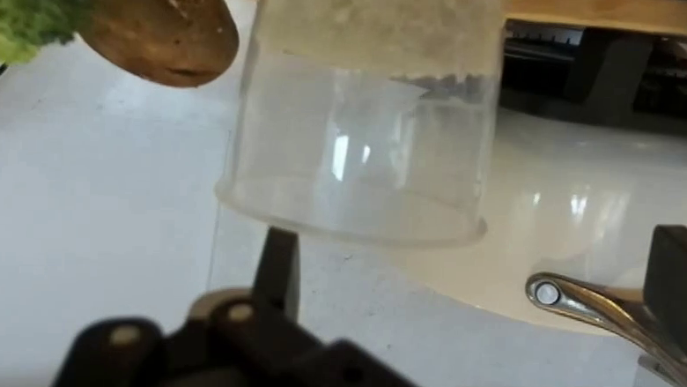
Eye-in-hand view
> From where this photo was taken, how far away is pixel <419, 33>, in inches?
5.2 in
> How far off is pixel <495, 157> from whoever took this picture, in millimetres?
343 mm
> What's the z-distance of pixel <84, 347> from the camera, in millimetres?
105 mm
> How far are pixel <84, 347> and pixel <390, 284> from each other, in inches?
32.9 in
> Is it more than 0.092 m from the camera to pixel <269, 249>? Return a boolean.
true
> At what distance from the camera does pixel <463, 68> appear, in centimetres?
13.9 cm
